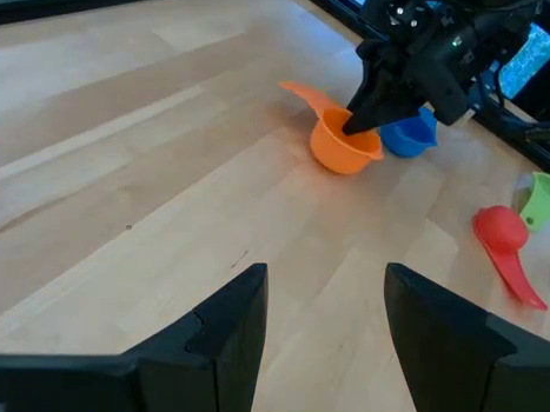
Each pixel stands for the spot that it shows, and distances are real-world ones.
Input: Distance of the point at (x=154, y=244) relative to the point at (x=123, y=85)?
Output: about 18.5cm
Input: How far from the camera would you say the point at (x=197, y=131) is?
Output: about 38.2cm
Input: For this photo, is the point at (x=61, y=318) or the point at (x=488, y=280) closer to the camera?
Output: the point at (x=61, y=318)
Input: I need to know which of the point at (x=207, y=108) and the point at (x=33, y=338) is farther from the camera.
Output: the point at (x=207, y=108)
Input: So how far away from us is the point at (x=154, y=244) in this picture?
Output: about 29.1cm
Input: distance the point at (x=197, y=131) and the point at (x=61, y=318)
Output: about 21.2cm
